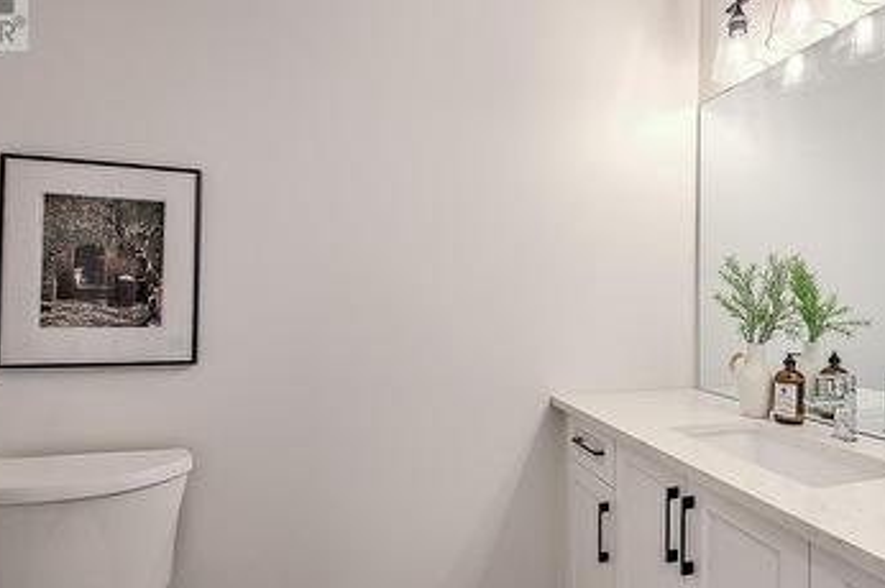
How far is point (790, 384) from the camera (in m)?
1.61
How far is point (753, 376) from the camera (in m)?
1.71
